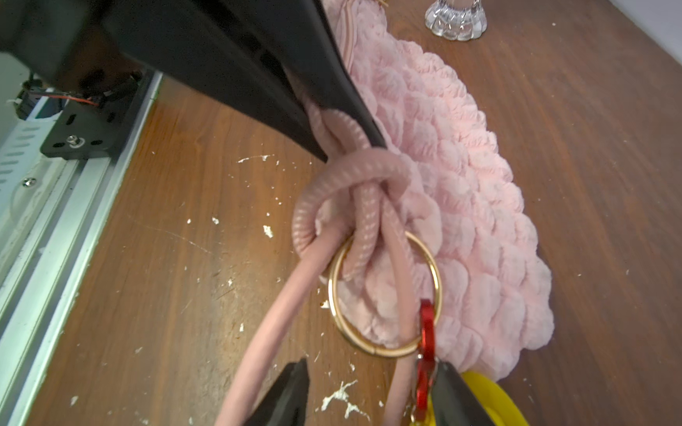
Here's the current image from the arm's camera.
**Question:** Tell me how far into the scene the spot at pixel [515, 164] sits, measured from the camera.
**Answer:** Somewhere near 28.1 cm.

**Question:** Please report the distance between the lens and the spot at pixel [608, 103].
**Answer:** 34.0 cm.

**Question:** am i right that the spot at pixel [69, 394] is further from camera than the spot at pixel [648, 148]
**Answer:** Nope.

**Question:** How far is it from the spot at pixel [69, 394] over to the spot at pixel [608, 103]?
**Answer:** It comes to 62.7 cm.

**Question:** distance from camera to the spot at pixel [347, 388]?
**Answer:** 18.0 cm.

**Question:** does the camera sit more than 5.8 cm from the spot at pixel [284, 394]
**Answer:** Yep.

**Question:** How far away does the spot at pixel [648, 33] sit from the point where this was shot?
**Answer:** That's 40.7 cm.

**Question:** Say how far the spot at pixel [648, 148] is from the spot at pixel [648, 33].
**Answer:** Straight line: 27.4 cm.

